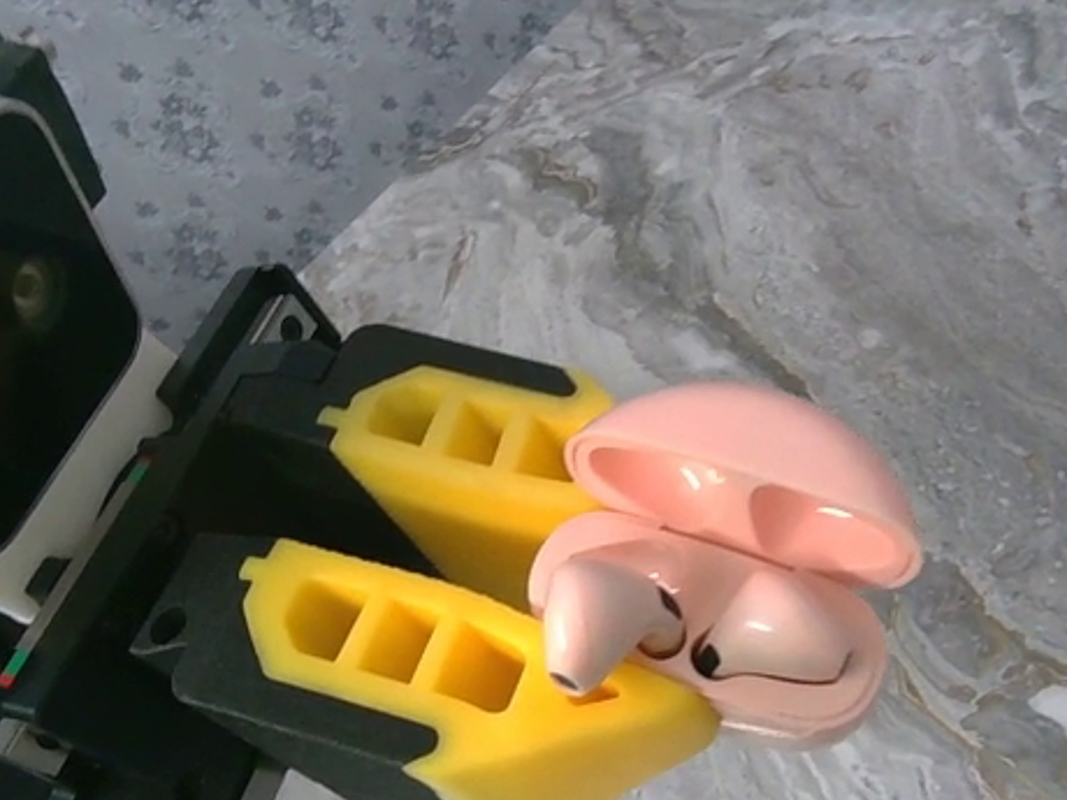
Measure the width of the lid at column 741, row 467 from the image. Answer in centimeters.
2.0cm
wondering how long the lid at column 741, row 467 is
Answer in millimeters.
39mm
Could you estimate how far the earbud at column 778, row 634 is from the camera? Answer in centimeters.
10.8cm
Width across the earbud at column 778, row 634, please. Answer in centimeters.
1.5cm
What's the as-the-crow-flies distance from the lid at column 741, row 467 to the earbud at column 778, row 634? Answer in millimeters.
21mm
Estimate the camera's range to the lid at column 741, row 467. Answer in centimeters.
10.6cm
